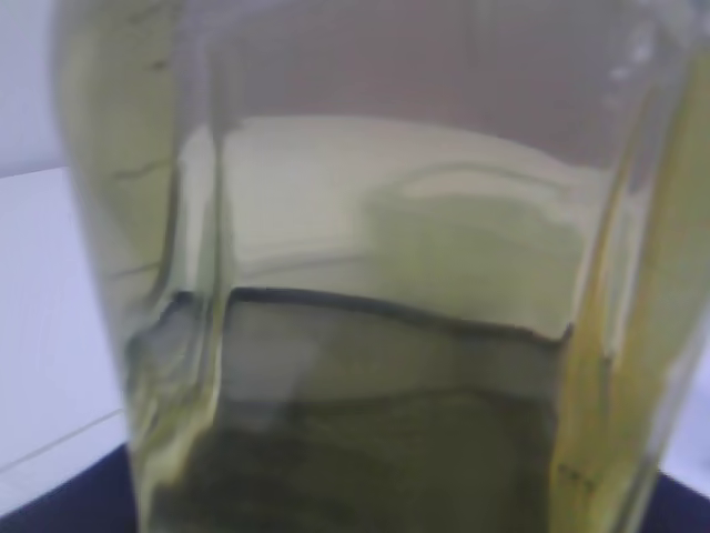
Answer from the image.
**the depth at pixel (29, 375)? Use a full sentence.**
The camera sees pixel (29, 375) at a depth of 16.0 inches.

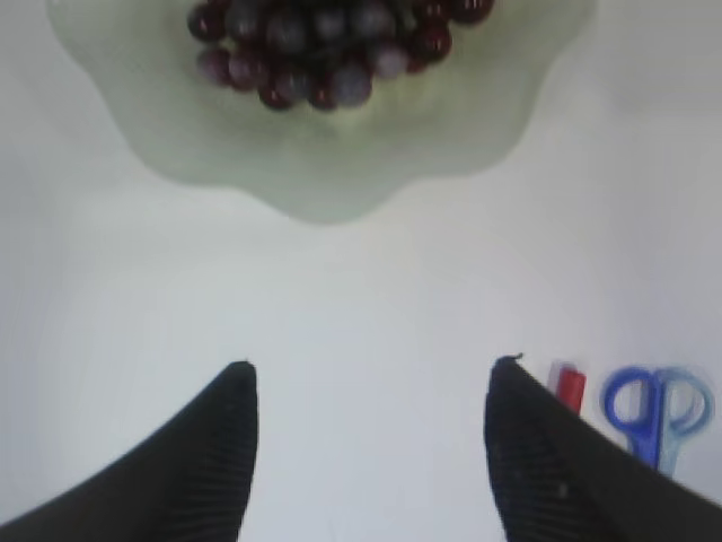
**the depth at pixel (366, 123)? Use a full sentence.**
The camera sees pixel (366, 123) at a depth of 10.9 inches.

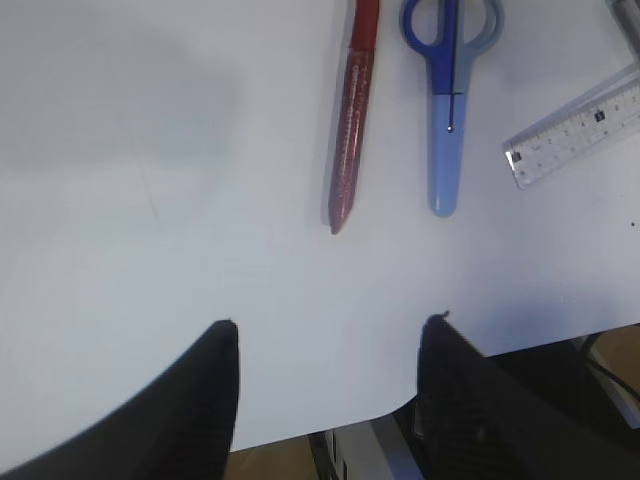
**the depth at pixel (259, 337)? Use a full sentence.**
The camera sees pixel (259, 337) at a depth of 11.4 inches.

